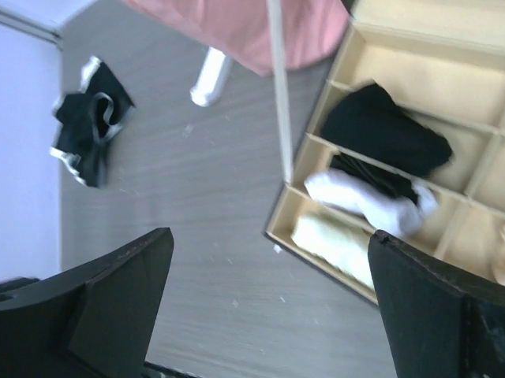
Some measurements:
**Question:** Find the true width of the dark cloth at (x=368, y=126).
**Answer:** 50 mm

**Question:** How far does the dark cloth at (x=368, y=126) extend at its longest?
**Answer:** 106 mm

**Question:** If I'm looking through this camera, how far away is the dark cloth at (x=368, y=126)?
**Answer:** 299 mm

